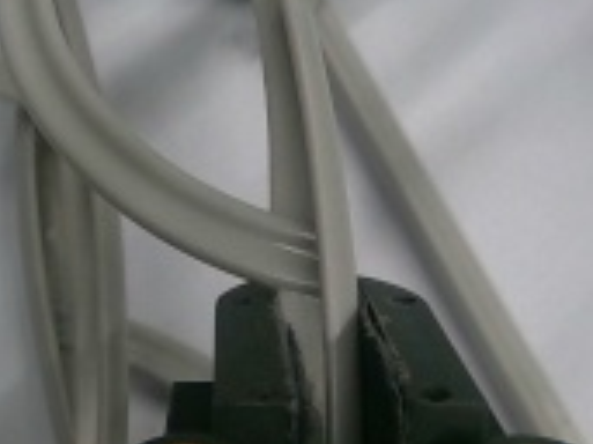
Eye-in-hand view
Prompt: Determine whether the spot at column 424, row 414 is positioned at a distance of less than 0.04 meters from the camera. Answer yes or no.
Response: No.

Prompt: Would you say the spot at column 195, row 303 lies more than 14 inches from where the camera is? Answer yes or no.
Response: No.

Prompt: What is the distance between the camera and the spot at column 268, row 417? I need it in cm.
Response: About 7.6 centimeters.

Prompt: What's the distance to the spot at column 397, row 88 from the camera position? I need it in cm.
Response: About 21.2 centimeters.

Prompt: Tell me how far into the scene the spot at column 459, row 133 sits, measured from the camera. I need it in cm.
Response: About 20.9 centimeters.

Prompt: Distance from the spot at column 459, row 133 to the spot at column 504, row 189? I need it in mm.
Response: About 19 millimeters.

